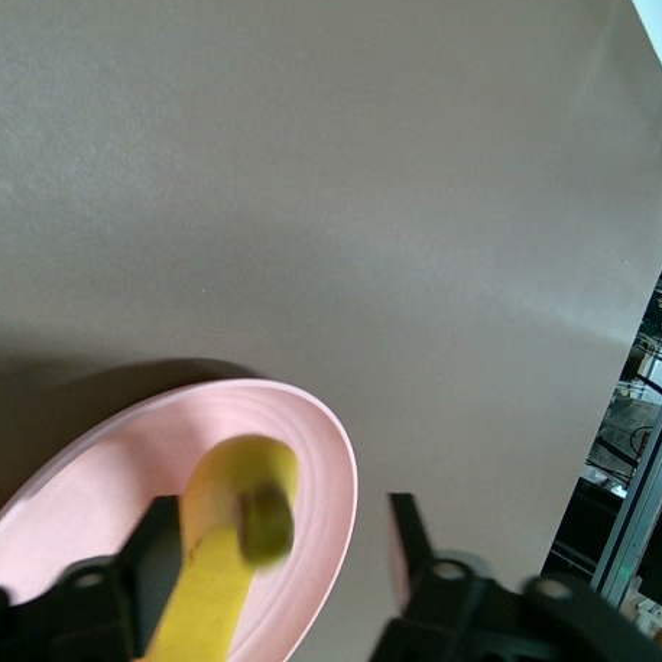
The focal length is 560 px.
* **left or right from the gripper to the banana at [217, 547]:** Left
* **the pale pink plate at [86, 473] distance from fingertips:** 83 millimeters
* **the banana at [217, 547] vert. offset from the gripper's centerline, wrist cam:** 15 millimeters down
